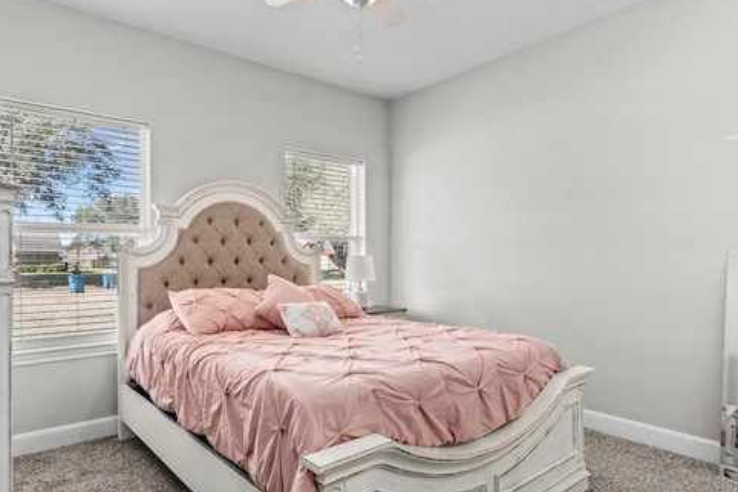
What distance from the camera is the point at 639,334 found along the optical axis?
307 centimetres

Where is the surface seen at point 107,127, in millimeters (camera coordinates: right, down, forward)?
(-1728, -777, 3048)

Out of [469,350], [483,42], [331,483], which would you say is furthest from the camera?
[483,42]

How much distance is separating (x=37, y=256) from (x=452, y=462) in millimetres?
2630

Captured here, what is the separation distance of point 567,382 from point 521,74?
241 centimetres

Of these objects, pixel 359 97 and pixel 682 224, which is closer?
pixel 682 224

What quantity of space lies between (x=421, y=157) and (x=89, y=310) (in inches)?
117

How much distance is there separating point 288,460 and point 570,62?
3.20 metres

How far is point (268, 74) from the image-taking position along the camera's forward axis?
3.82 metres

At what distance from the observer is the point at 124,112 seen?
10.0 feet

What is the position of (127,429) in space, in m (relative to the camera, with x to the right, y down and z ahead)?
(-1.53, 1.16, 2.88)

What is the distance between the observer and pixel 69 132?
114 inches

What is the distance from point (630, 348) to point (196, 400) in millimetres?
2643

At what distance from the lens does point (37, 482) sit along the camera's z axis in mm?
2292

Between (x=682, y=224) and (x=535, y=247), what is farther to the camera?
(x=535, y=247)

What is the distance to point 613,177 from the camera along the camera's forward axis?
320 centimetres

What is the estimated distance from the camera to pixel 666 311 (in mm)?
2968

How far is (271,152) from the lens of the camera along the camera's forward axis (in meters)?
3.83

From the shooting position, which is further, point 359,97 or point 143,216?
point 359,97

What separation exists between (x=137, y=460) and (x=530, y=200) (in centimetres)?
312

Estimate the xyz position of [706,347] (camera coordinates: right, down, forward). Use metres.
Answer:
(1.90, 0.58, 2.81)

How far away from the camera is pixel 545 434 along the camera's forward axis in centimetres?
213

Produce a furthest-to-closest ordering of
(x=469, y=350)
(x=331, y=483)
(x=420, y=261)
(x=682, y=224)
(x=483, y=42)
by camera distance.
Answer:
(x=420, y=261)
(x=483, y=42)
(x=682, y=224)
(x=469, y=350)
(x=331, y=483)
